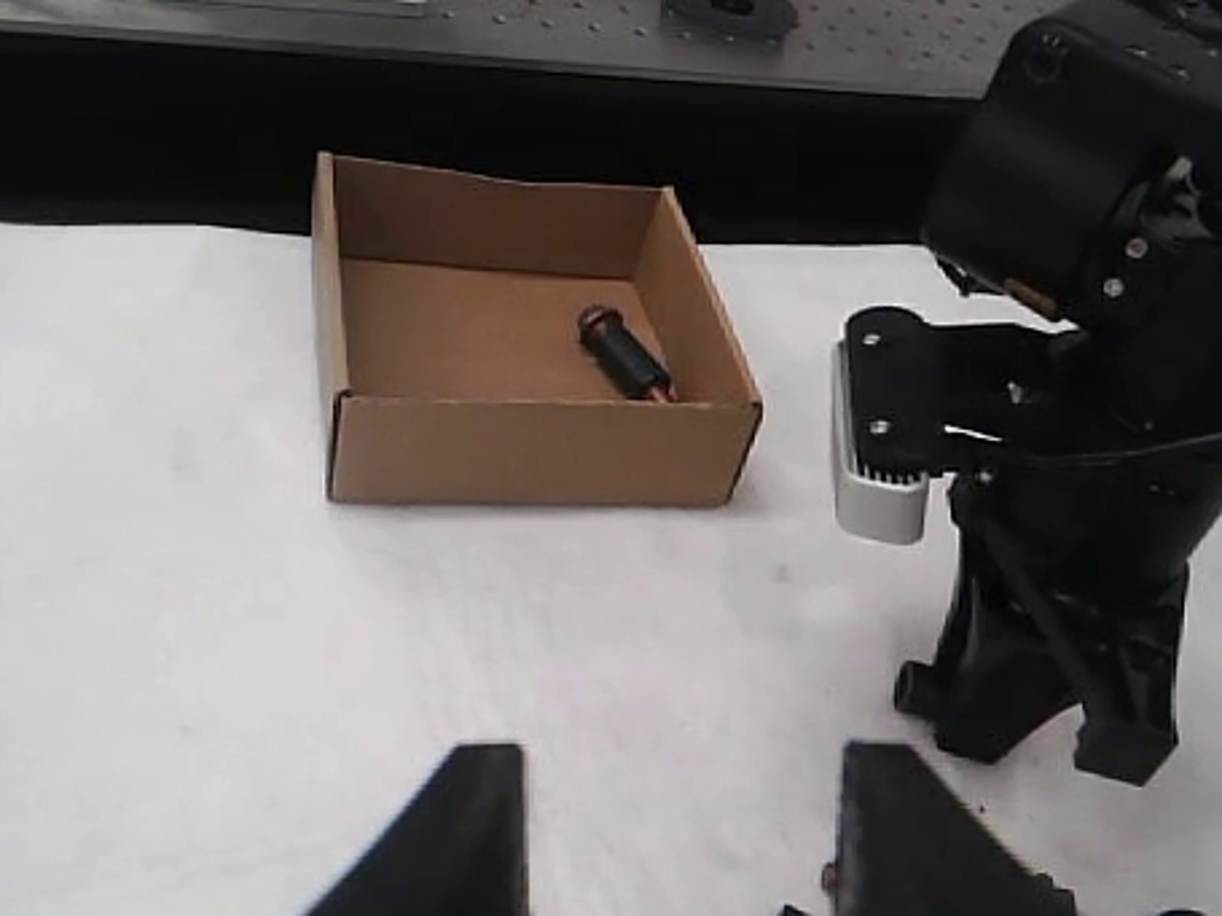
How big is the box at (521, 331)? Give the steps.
Physical size ≈ 15.5 cm
Edges: (316, 330), (735, 334)
Size in the image = √((735 − 316)² + (334 − 330)²) = 419 px
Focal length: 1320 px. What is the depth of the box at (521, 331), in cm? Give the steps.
Depth = focal length × physical size / size in the image = 1320 × 15.5 / 419 = 48.8 cm
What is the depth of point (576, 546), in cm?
47.3
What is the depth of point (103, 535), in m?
0.425
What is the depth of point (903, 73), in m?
0.721
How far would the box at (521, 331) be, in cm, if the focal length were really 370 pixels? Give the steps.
Depth = focal length × physical size / size in the image = 370 × 15.5 / 419 = 13.7 cm
